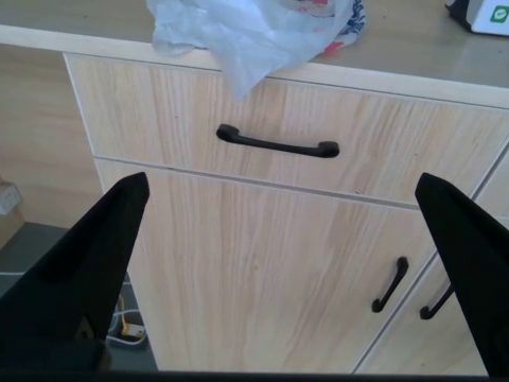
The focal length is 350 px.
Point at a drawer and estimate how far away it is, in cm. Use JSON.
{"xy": [157, 107], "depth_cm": 36.3}
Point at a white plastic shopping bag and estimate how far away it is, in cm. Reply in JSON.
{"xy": [263, 36], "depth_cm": 27.1}
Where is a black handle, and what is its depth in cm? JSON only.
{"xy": [327, 150], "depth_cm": 35.4}
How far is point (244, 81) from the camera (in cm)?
27.5
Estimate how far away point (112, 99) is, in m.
0.363
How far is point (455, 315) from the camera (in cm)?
53.0
